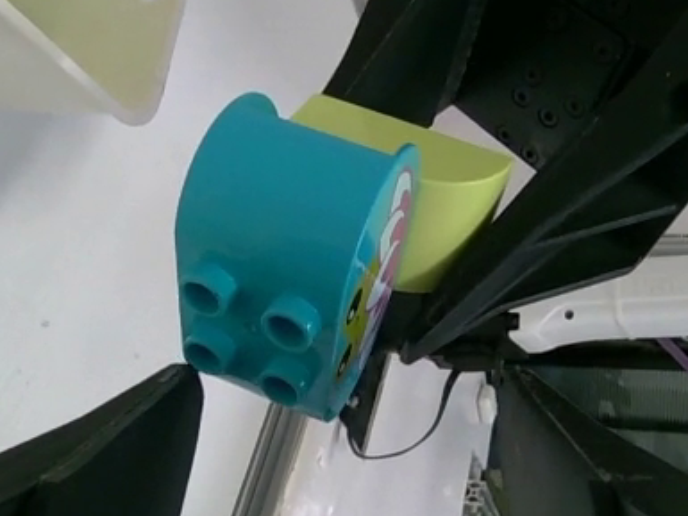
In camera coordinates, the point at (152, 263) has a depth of 382 mm.
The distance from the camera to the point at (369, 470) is 644 mm.
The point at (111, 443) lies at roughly 101 mm from the camera.
